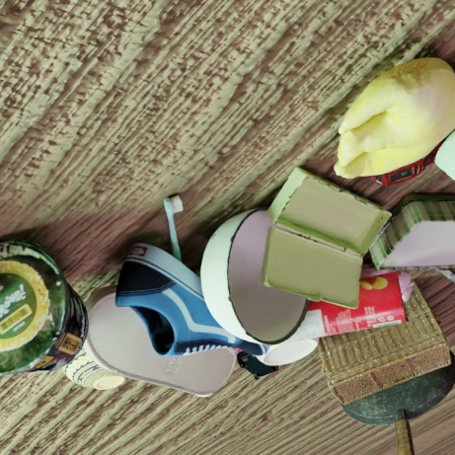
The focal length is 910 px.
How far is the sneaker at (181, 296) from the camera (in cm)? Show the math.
Opposite edges: (148, 244), (249, 353)
Physical size across the view: about 17.3 cm
Size in the image = sqrt((249 - 148)^2 + (353 - 244)^2) = 149 px
Distance from the camera = focal length * physical size / size in the image = 910 * 17.3 / 149 = 105.7 cm
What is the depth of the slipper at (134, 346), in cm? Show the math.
Opposite edges: (88, 313), (227, 381)
Physical size across the view: about 19.4 cm
Size in the image = sqrt((227 - 88)^2 + (381 - 313)^2) = 155 px
Distance from the camera = focal length * physical size / size in the image = 910 * 19.4 / 155 = 113.9 cm
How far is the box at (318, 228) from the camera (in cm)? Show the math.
Opposite edges: (335, 184), (295, 294)
Physical size across the view: about 13.5 cm
Size in the image = sqrt((335 - 295)^2 + (294 - 184)^2) = 117 px
Distance from the camera = focal length * physical size / size in the image = 910 * 13.5 / 117 = 105.0 cm
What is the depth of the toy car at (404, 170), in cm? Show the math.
Opposite edges: (374, 181), (438, 149)
Physical size across the view: about 7.9 cm
Size in the image = sqrt((438 - 374)^2 + (181 - 149)^2) = 72 px
Distance from the camera = focal length * physical size / size in the image = 910 * 7.9 / 72 = 99.8 cm
